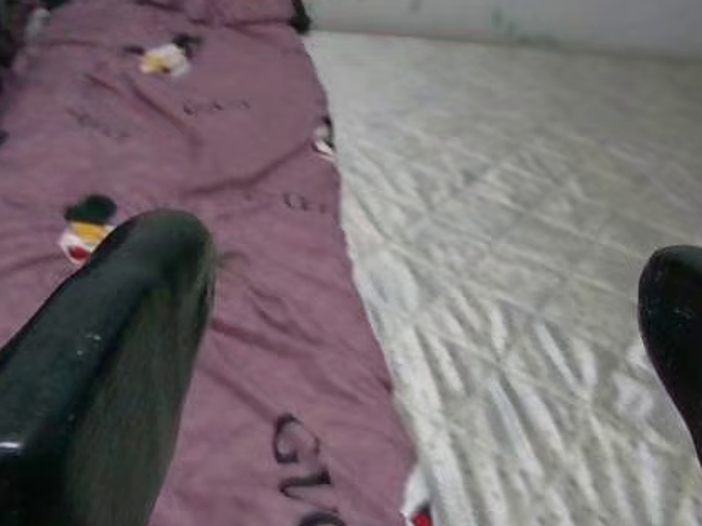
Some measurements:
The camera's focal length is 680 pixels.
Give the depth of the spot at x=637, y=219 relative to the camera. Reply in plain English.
Around 872 millimeters.
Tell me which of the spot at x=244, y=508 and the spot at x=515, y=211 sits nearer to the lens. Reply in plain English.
The spot at x=244, y=508 is the nearer one.
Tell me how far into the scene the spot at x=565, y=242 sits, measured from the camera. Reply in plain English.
Approximately 807 millimeters.
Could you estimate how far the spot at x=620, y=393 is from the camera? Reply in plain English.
I'd estimate 623 millimeters.
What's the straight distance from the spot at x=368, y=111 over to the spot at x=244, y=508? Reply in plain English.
About 700 millimeters.
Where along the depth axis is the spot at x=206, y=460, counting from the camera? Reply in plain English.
Approximately 498 millimeters.
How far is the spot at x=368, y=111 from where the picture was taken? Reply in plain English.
1034 millimeters or so.
